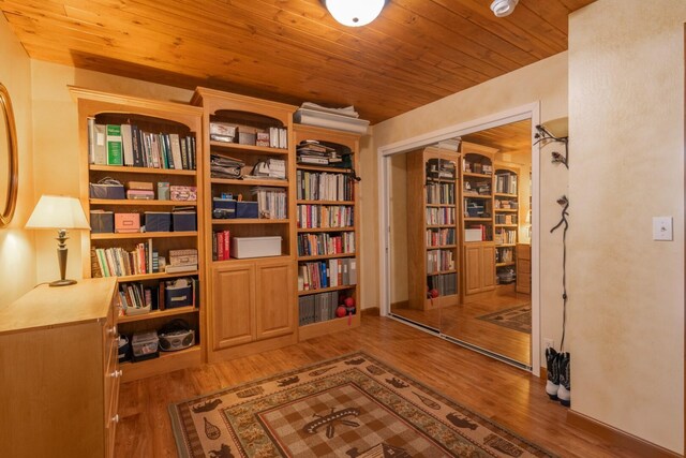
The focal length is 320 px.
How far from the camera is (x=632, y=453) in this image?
163 centimetres

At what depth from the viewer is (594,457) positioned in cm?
161

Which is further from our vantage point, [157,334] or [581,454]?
[157,334]

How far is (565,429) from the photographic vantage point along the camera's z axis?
183 cm

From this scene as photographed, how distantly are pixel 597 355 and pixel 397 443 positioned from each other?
1198 mm

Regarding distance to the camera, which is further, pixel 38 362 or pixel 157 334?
pixel 157 334

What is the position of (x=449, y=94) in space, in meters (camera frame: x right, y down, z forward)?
(1.04, -1.31, 3.16)

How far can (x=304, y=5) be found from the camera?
5.98 ft

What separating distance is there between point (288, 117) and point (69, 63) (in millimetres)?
1699

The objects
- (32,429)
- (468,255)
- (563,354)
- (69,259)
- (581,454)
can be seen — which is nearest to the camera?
(32,429)

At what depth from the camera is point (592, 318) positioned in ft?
5.90

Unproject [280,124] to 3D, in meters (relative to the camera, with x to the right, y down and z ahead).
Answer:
(-0.63, -1.05, 3.26)

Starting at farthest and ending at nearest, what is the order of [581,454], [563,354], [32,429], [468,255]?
1. [468,255]
2. [563,354]
3. [581,454]
4. [32,429]

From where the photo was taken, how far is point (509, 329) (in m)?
3.08

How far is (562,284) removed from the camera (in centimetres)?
233

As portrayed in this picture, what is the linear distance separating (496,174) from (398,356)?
195 cm

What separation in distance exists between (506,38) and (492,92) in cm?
67

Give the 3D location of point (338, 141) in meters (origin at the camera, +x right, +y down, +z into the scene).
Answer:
(-0.05, -0.95, 3.48)

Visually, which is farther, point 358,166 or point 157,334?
point 358,166

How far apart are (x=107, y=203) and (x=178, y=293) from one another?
33.7 inches

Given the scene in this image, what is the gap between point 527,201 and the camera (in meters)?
2.74

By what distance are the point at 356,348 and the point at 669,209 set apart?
7.90 feet

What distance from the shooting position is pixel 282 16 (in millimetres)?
1912
